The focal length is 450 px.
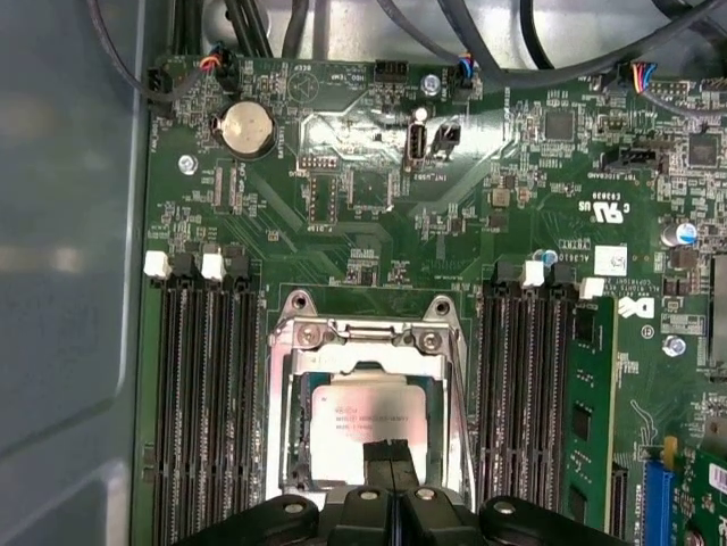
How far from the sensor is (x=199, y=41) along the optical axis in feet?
0.631

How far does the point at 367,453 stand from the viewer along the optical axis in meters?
0.144

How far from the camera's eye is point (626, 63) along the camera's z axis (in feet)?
0.548

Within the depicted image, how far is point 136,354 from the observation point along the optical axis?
0.571 ft

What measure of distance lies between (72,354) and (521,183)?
17.0 centimetres

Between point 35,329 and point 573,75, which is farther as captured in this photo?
point 573,75

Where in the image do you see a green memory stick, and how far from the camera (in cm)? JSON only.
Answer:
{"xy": [584, 393], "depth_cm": 15.9}

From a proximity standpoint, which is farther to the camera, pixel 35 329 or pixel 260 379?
pixel 260 379

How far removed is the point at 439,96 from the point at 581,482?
153 mm

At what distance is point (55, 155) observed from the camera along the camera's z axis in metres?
0.129

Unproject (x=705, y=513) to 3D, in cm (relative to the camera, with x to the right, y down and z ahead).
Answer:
(11.5, 7.9, 15.0)

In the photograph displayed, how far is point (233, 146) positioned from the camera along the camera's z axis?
0.564 ft

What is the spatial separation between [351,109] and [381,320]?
8.3 cm

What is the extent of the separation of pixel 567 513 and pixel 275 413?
116 millimetres

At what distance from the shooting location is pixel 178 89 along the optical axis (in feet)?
0.532

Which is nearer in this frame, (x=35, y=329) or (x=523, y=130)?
(x=35, y=329)

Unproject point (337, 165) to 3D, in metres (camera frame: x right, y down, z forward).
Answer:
(-0.009, -0.044, 0.177)

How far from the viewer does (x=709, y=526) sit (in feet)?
0.487

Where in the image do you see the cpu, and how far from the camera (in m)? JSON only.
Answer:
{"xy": [361, 418], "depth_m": 0.167}
